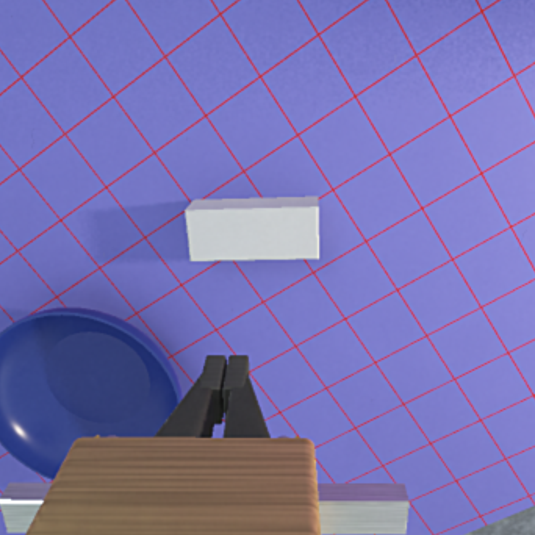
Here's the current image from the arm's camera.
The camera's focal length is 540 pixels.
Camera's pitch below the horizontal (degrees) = 68°
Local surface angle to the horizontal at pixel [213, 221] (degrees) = 0°
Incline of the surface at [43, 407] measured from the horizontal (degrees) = 30°
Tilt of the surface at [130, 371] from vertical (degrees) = 90°
